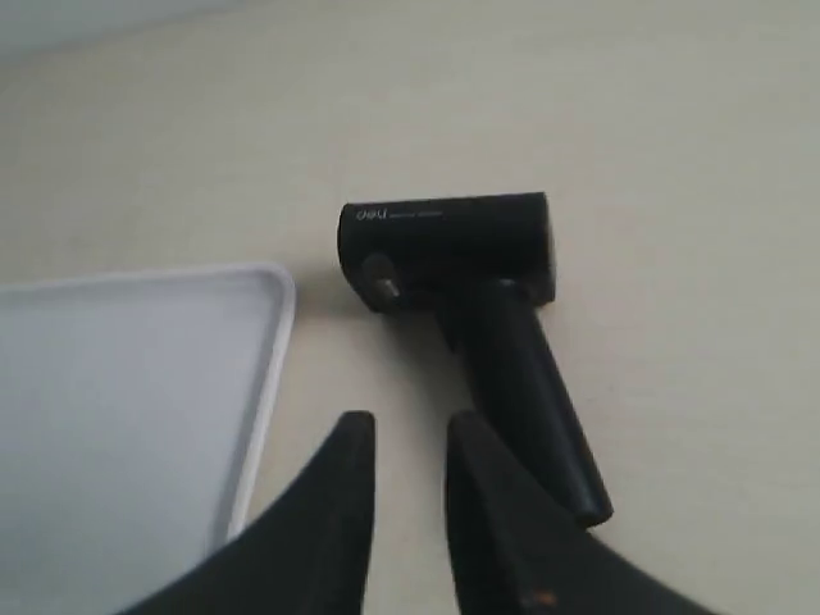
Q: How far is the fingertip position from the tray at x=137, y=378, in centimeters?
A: Roughly 29.2 centimeters.
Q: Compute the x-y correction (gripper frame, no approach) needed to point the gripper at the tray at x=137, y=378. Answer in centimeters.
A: 15.3 centimeters left, 10.8 centimeters down.
